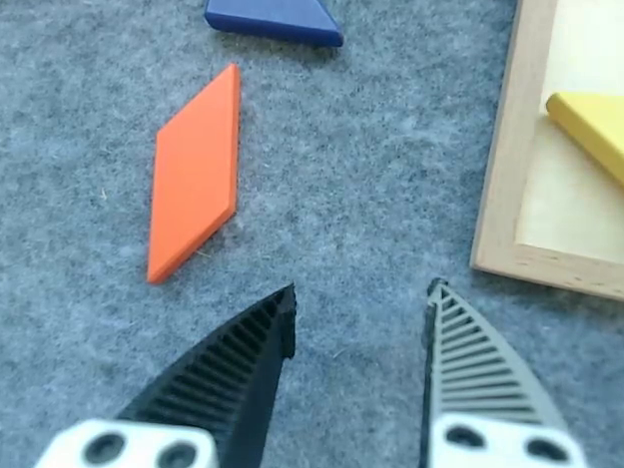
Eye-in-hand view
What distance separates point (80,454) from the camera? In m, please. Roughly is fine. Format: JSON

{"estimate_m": 0.07}

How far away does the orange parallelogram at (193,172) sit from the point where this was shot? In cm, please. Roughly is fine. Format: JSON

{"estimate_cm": 14}

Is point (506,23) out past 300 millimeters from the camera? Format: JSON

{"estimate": false}

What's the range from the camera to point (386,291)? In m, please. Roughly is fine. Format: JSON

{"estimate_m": 0.14}

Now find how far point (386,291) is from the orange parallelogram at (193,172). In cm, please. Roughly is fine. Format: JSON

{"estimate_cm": 7}

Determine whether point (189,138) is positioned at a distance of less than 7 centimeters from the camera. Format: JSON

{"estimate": false}

